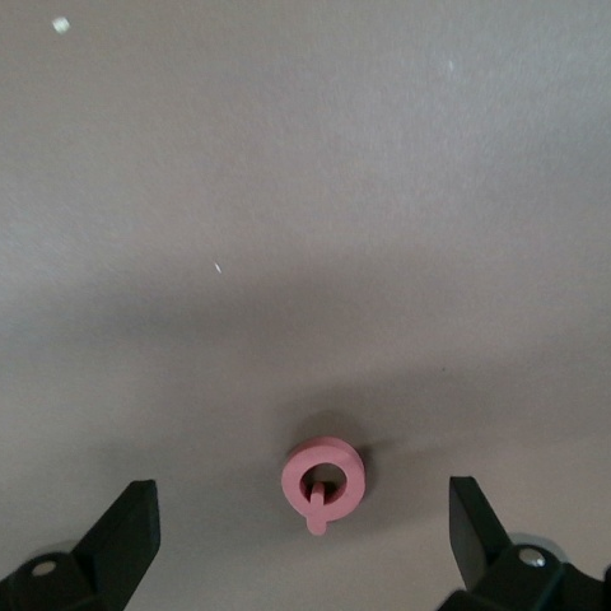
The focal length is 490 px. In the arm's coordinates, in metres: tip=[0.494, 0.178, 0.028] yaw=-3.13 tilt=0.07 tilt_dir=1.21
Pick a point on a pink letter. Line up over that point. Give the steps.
Pink letter: at (323, 479)
Spot straight below the gripper: (309, 450)
Offset right in the picture ≈ 0.005 m
Offset up in the picture ≈ -0.017 m
Picture right, in the arm's axes = (cos(yaw), sin(yaw)) = (cos(-3.13), sin(-3.13)) = (-1.000, -0.012)
Picture up, in the arm's axes = (-sin(yaw), cos(yaw)) = (0.012, -1.000)
Move = offset right × picture right + offset up × picture up = 0.005 × (-1.000, -0.012) + (-0.017) × (0.012, -1.000) = (-0.005, 0.017) m
Goal = tip + move = (0.494, 0.178) + (-0.005, 0.017) = (0.489, 0.195) m
Length of the move = √((-0.005)² + 0.017²) = 0.018 m
Lined up before moving (within 0.02 m)? 0.018 < 0.02, so yes
